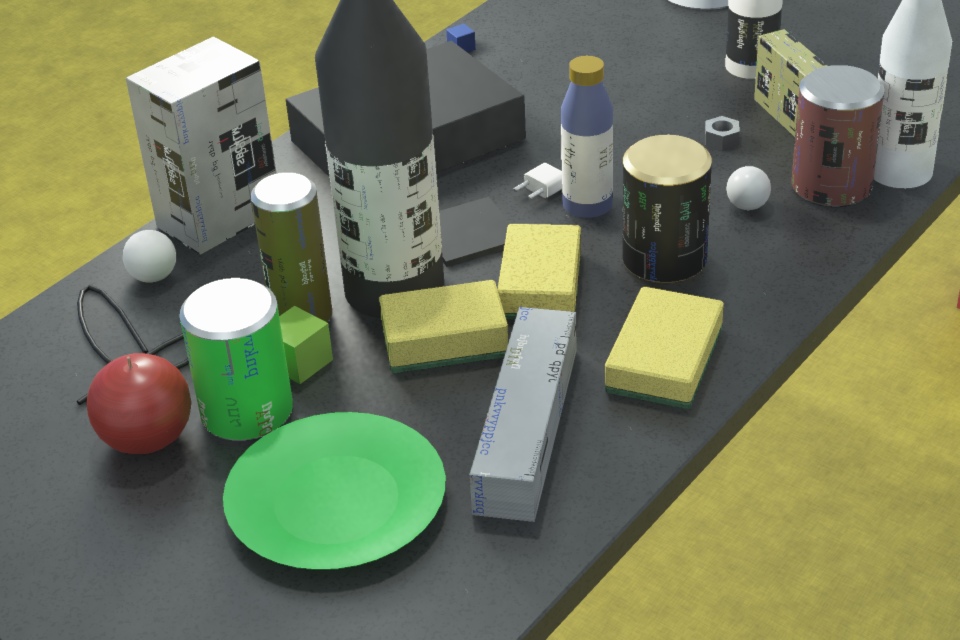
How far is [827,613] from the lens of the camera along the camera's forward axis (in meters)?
2.297

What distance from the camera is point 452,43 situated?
65.60 inches

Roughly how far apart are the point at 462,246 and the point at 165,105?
0.940ft

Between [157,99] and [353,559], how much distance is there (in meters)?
0.468

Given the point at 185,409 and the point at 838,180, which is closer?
the point at 185,409

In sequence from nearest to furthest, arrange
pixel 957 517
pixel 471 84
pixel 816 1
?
pixel 471 84
pixel 816 1
pixel 957 517

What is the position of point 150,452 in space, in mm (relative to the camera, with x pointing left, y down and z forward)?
(255, 102, 1268)

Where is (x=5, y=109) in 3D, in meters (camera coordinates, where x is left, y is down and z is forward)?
(1.011, -0.448, 3.490)

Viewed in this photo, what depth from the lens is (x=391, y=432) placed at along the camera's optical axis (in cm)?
126.5

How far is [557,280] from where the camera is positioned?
4.521 ft

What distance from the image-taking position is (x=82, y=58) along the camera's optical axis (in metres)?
3.648

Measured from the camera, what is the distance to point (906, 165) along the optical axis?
1.498 metres

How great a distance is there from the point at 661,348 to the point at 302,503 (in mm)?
310

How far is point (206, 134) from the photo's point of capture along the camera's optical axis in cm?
142.8

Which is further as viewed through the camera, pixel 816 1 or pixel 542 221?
pixel 816 1

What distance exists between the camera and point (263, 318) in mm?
1230

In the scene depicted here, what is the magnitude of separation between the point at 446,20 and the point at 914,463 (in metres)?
1.662
